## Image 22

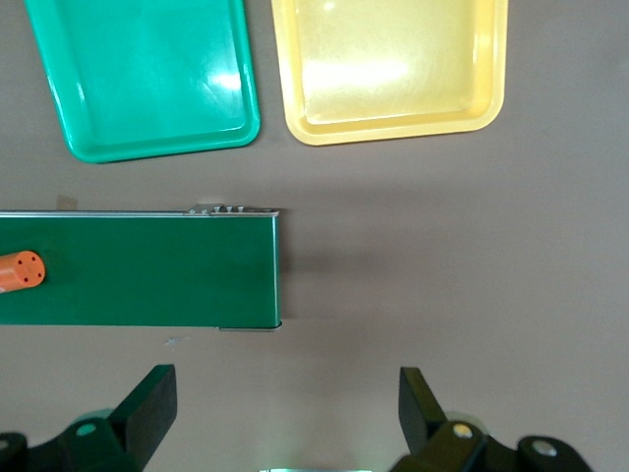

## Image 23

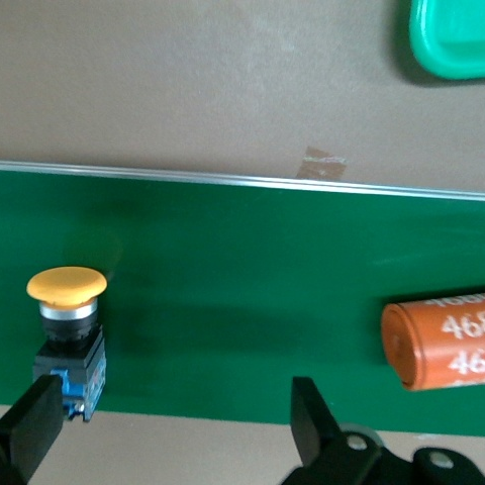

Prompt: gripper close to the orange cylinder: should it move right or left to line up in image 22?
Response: left

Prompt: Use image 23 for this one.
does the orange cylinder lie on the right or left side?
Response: right

